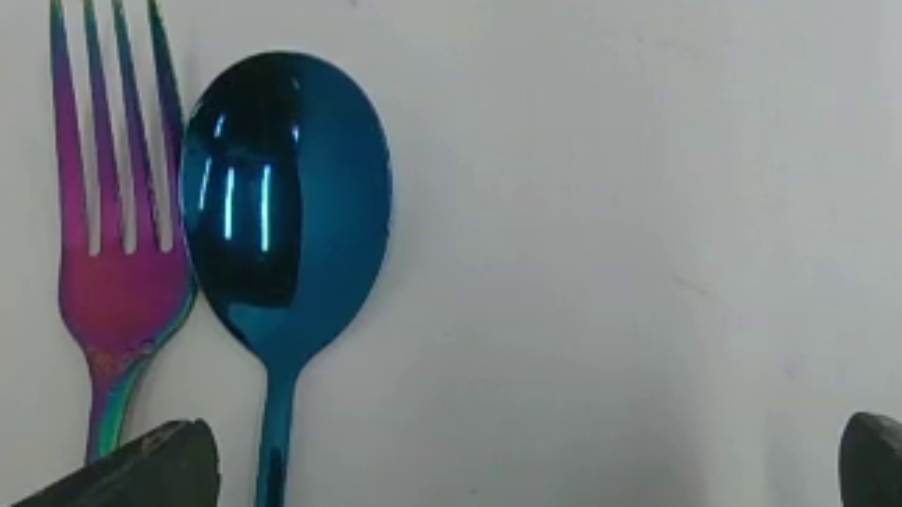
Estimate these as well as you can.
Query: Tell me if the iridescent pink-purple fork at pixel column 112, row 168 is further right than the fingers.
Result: nope
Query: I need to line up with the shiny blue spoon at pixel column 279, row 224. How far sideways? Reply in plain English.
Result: The left-right offset of the shiny blue spoon at pixel column 279, row 224 with respect to the end effector is 4.3 cm to the left.
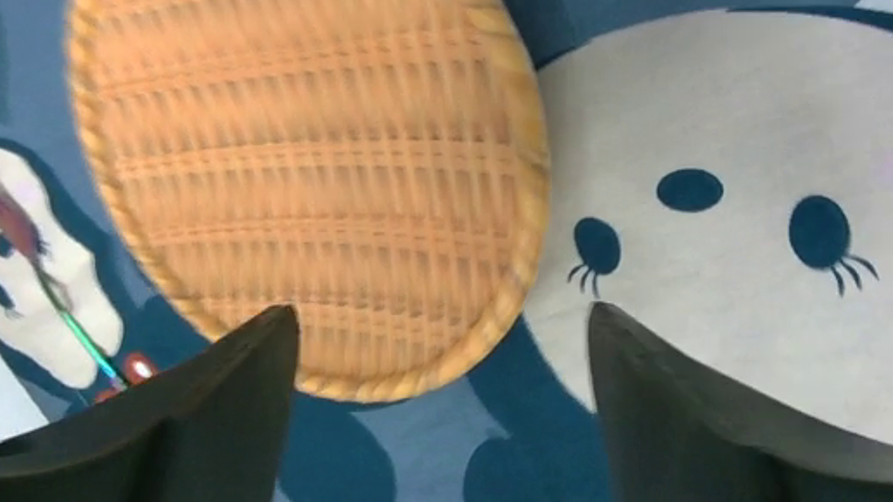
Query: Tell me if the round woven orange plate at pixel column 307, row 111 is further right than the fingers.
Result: nope
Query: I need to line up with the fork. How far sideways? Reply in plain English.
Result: The left-right offset of the fork with respect to the end effector is 21.0 cm to the left.
